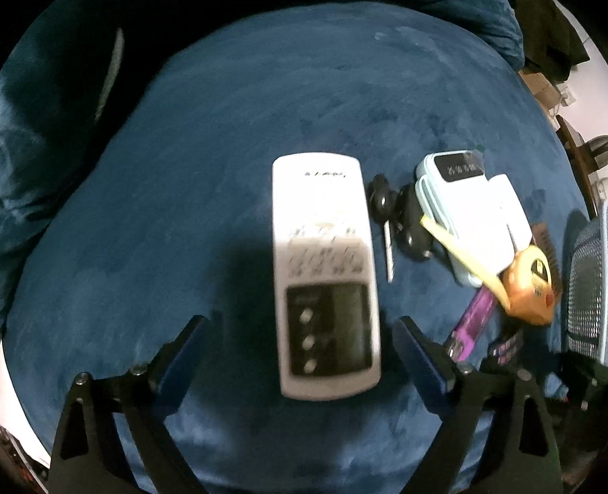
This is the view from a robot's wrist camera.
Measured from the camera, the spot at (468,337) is 4.8 in away.
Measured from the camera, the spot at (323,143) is 5.8 in away.
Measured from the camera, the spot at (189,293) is 4.9 in away.
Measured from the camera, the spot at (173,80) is 6.2 in away.
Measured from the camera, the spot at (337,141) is 5.9 in away.
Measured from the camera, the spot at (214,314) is 4.8 in away.
